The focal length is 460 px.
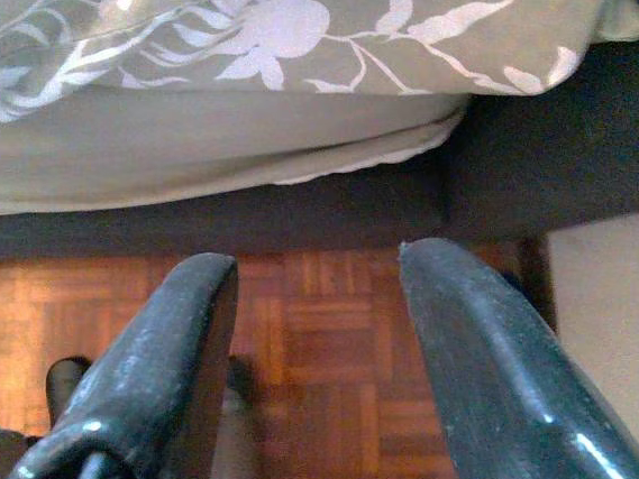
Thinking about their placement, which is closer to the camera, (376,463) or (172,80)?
(172,80)

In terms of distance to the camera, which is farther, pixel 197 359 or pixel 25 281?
pixel 25 281

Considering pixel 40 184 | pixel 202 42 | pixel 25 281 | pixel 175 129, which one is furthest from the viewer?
pixel 25 281

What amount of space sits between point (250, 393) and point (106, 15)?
1.948ft

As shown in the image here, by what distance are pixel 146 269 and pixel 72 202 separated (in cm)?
30.8

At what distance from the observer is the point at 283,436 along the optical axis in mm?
671

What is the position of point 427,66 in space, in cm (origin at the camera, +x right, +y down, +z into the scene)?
(5.4, -8.7, 22.7)

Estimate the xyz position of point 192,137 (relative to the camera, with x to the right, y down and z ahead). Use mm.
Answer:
(-90, -72, 314)

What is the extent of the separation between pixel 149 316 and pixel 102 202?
0.374 metres

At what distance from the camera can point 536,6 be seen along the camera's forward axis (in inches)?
7.38

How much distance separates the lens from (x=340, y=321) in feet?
2.295

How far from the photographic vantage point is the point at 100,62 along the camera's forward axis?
0.637 ft

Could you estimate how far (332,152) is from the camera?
377 mm

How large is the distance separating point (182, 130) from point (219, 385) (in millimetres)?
257

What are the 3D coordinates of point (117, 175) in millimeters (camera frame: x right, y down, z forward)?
(-164, -52, 357)

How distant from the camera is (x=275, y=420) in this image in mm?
672

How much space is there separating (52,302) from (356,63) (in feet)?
2.096

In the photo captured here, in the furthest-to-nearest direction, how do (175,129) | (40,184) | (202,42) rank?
(40,184) → (175,129) → (202,42)

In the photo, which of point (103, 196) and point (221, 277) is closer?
point (221, 277)

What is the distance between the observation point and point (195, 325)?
0.066m

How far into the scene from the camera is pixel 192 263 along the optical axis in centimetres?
8.4

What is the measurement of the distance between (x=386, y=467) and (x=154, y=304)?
0.707m

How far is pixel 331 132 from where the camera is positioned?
33.8 centimetres
